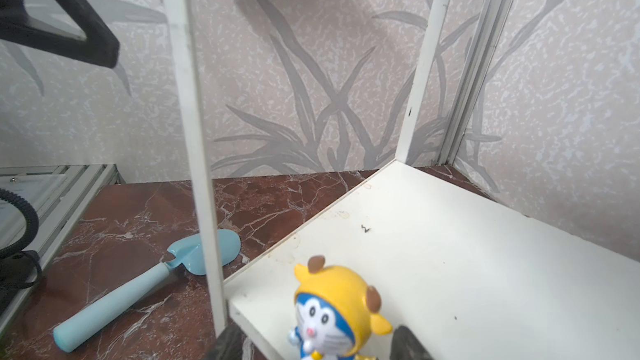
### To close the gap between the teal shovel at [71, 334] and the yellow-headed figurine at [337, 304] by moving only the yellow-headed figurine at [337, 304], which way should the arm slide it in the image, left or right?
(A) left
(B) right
A

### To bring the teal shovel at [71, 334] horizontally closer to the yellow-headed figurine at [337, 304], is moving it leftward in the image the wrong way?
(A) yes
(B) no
A

